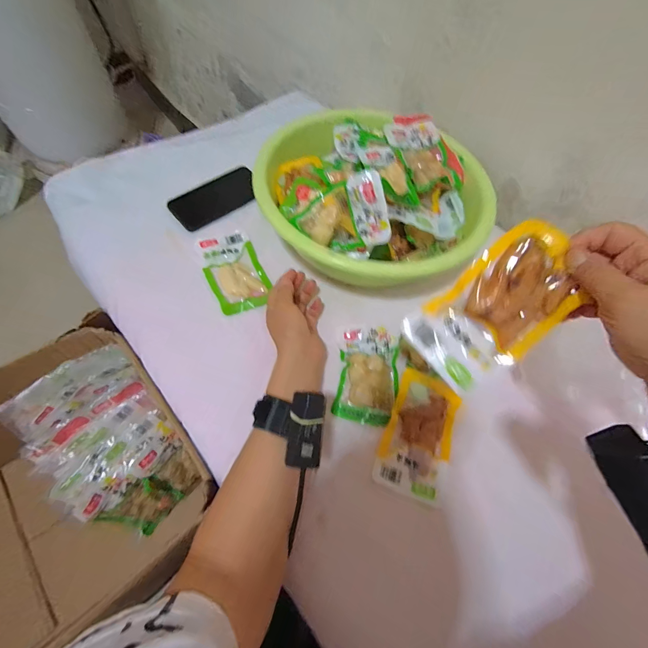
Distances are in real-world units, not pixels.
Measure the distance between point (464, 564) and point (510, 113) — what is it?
2.046 ft

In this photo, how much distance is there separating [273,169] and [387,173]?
16.6 centimetres

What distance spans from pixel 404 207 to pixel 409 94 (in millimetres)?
308

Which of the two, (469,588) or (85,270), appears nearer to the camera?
(469,588)

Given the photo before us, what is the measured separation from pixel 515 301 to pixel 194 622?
332 millimetres

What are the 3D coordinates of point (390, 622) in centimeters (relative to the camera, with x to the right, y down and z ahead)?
(6.3, 28.5, 31.1)

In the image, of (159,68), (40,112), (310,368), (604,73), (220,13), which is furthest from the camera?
(159,68)

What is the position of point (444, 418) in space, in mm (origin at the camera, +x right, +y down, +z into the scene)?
(147, 115, 393)

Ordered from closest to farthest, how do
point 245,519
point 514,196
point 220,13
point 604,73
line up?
point 245,519
point 604,73
point 514,196
point 220,13

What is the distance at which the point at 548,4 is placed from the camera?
1.349ft

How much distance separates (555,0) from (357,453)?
62.1 centimetres

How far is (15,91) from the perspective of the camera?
91.6 cm

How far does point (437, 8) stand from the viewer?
1.596 ft

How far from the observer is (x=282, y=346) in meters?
0.361

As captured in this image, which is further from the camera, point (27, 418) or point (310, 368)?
point (27, 418)

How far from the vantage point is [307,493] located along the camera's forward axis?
348 millimetres

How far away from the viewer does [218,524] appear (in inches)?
11.72

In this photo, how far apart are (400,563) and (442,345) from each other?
0.235 metres

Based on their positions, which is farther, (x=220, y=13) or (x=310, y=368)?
(x=220, y=13)

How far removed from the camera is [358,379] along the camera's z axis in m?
0.393

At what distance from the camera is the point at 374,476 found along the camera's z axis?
14.12 inches

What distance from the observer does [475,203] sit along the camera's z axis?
463mm

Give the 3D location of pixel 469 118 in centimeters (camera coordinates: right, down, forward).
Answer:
(24.8, -35.1, 54.1)
